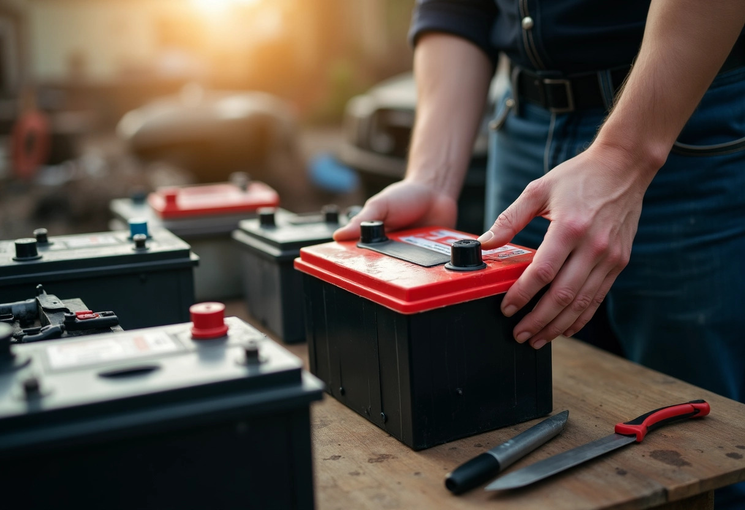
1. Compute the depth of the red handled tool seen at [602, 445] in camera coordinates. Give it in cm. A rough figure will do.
93 centimeters.
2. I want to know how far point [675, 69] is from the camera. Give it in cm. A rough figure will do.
100 centimeters.
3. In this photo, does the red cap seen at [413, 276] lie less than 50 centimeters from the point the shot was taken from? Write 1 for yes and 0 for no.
0
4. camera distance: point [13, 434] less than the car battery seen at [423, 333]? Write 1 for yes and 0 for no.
1
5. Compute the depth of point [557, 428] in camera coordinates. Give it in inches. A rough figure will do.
38 inches.
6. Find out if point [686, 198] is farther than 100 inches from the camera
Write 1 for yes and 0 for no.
0
